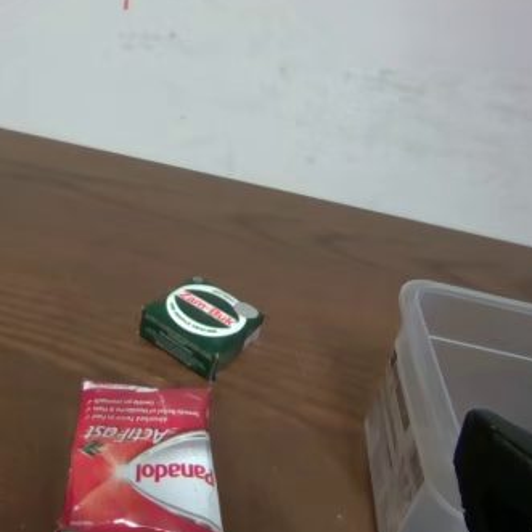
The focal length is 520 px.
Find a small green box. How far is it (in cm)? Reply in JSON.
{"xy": [198, 323], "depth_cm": 34.4}
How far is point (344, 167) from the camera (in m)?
0.592
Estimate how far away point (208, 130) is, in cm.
59.9
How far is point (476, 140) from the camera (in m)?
0.551
